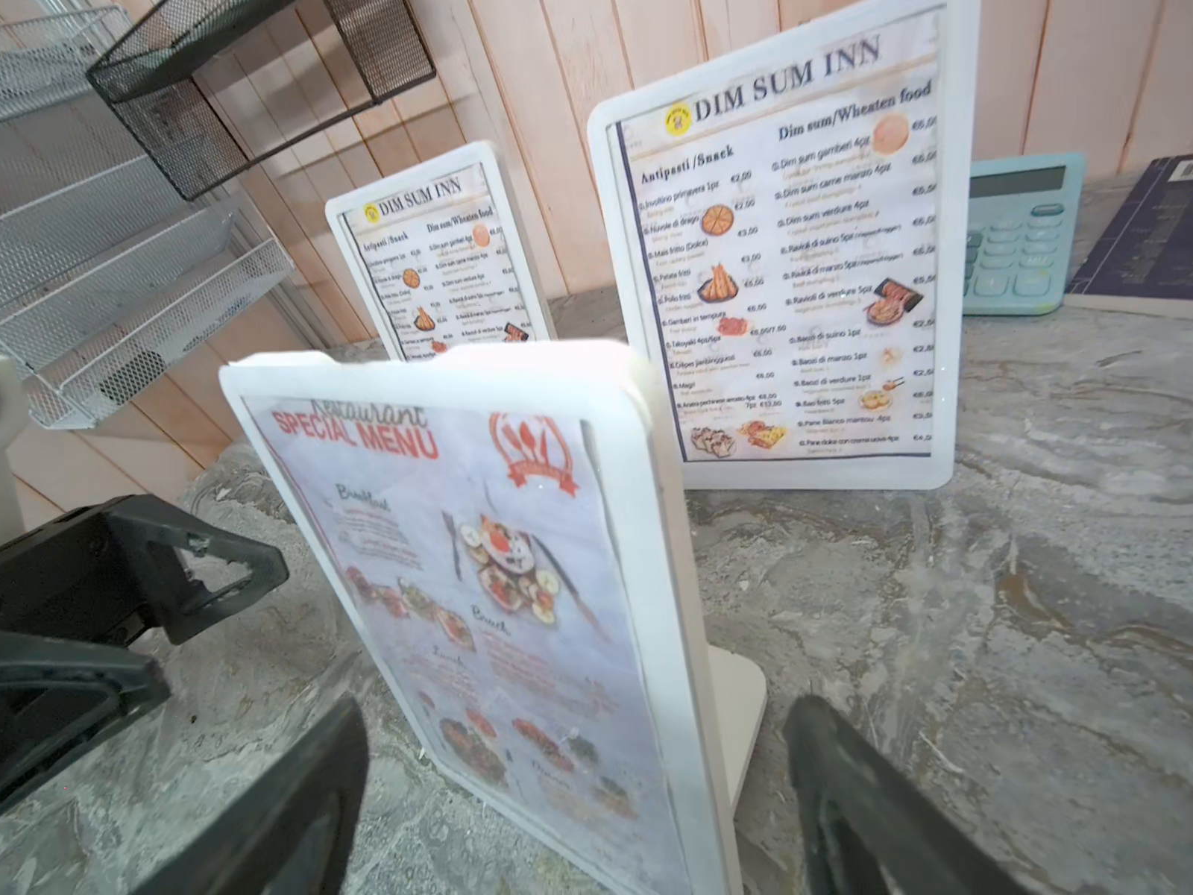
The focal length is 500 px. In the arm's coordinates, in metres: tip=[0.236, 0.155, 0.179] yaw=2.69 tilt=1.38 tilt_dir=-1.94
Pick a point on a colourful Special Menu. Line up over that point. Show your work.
Colourful Special Menu: at (784, 169)
Where the gripper would land: (697, 858)
Error right in the image ≈ 0.106 m
Error up in the image ≈ 0.231 m
Image right, in the arm's axes = (cos(yaw), sin(yaw)) = (cos(2.69), sin(2.69)) = (-0.900, 0.436)
Image up, in the arm's axes = (-sin(yaw), cos(yaw)) = (-0.436, -0.900)
Move = error right × image right + error up × image up = 0.106 × (-0.900, 0.436) + 0.231 × (-0.436, -0.900) = (-0.196, -0.162) m
New position = tip + move = (0.236, 0.155) + (-0.196, -0.162) = (0.040, -0.007) m
Distance to move = √((-0.196)² + (-0.162)²) = 0.254 m
Lined up to begin with (within 0.02 m)? 0.254 ≥ 0.02, so no
